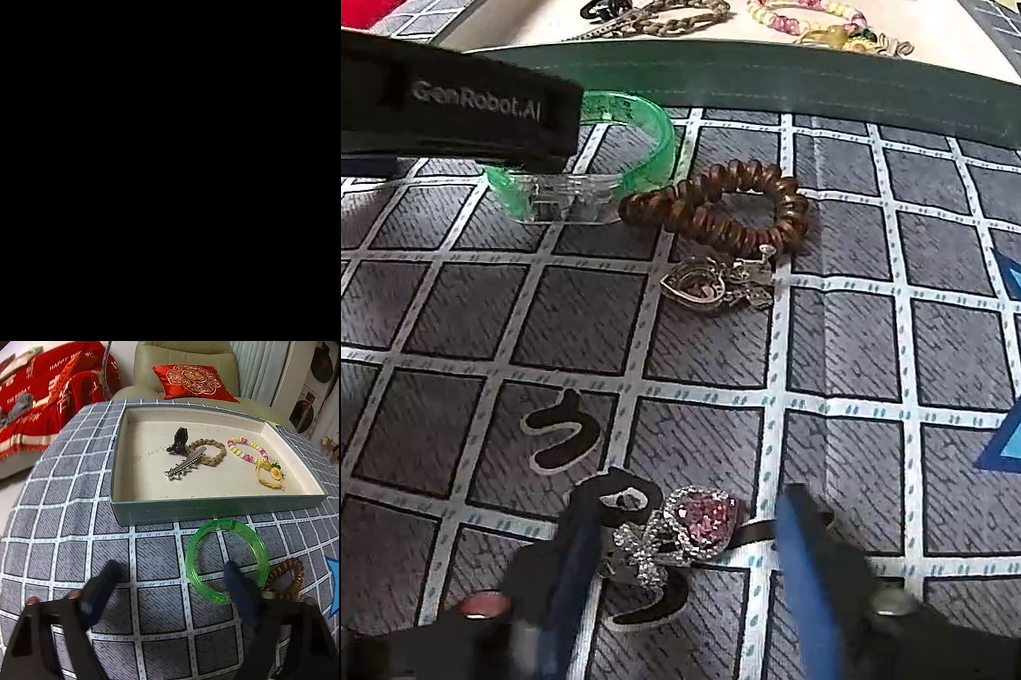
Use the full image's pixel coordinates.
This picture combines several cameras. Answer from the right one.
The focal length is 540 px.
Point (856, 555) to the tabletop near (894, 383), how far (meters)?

Going straight from point (856, 555) to the tabletop near (894, 383) covers 0.069 meters.

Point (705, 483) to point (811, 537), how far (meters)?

Going straight from point (705, 483) to point (811, 537) covers 0.040 meters.

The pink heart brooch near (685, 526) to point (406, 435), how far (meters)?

Going straight from the pink heart brooch near (685, 526) to point (406, 435) covers 0.084 meters.

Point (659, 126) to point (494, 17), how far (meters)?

Going straight from point (659, 126) to point (494, 17) covers 0.167 meters.

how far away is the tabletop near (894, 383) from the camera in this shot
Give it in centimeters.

Along the camera's viewing axis, the tabletop near (894, 383) is 14.5 centimeters out.

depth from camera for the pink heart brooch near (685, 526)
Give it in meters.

Looking through the camera, the pink heart brooch near (685, 526) is about 0.116 meters away.

